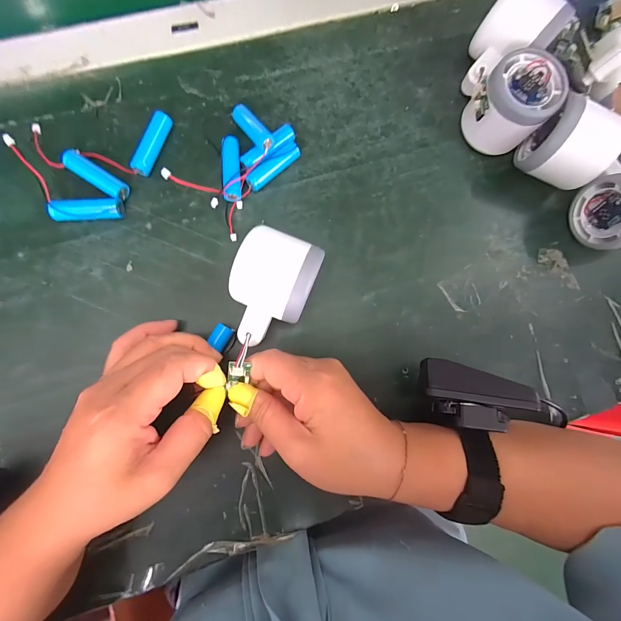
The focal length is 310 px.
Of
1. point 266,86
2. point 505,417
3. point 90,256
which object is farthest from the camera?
point 266,86

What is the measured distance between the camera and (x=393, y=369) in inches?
10.30

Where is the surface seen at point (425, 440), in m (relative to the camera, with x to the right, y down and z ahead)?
(0.075, 0.085, 0.204)

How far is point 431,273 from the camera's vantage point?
10.75 inches

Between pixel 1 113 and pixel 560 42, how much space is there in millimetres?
504

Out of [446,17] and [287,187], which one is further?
[446,17]

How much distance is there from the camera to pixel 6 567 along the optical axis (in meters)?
0.160

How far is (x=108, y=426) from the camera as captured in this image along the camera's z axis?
15.9 cm

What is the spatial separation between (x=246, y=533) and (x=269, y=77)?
1.246 feet

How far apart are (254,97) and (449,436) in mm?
314

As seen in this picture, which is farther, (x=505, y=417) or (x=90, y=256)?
(x=90, y=256)

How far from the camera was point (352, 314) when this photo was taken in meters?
0.266

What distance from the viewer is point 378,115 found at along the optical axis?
0.933 feet

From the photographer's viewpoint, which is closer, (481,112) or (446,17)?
(481,112)

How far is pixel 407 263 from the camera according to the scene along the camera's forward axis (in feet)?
0.890

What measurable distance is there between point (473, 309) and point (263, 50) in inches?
11.70

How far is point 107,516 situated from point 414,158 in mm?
343

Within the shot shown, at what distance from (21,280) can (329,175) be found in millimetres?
262

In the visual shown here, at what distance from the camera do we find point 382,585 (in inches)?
8.01

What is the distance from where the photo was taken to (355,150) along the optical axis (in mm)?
280

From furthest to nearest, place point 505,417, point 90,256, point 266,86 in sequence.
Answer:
point 266,86, point 90,256, point 505,417

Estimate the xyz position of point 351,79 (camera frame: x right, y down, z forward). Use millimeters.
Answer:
(37, -211, 286)

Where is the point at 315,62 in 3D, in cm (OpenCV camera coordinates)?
(0.4, -22.5, 28.3)
